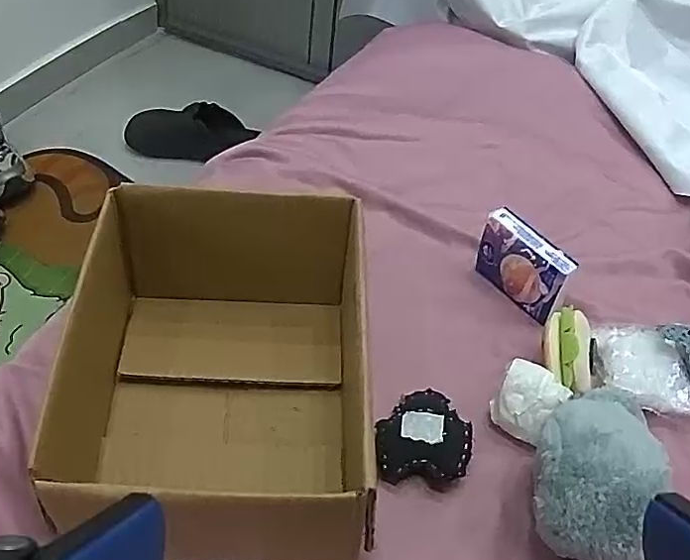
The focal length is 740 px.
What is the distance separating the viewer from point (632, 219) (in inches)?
22.73

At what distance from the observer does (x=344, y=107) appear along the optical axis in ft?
2.173

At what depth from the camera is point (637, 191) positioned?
60.4 centimetres

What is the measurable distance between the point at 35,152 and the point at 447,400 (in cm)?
117.7

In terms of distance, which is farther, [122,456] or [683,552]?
[122,456]

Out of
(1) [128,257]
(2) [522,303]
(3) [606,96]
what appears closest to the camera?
(1) [128,257]

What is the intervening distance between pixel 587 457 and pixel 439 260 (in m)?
0.227

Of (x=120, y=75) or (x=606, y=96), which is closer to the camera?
(x=606, y=96)

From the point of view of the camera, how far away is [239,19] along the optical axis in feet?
5.246

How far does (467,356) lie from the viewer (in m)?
0.471

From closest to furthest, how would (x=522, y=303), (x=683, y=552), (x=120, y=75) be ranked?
(x=683, y=552) < (x=522, y=303) < (x=120, y=75)

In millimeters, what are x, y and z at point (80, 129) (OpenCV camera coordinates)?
(-537, -308, 1410)

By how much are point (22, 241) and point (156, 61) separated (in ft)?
2.068

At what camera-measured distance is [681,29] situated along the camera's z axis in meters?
0.769

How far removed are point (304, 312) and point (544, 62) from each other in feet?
1.404

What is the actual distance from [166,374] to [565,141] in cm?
41.9

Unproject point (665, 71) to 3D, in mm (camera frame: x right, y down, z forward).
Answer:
(358, -242, 759)

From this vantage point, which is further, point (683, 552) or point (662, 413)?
point (662, 413)

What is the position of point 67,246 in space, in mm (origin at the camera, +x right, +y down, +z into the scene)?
(-456, -59, 1154)

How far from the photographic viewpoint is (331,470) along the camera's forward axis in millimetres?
402

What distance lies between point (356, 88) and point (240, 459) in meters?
0.408

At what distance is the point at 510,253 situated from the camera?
0.491 meters

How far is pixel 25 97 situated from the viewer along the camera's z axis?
1.428m
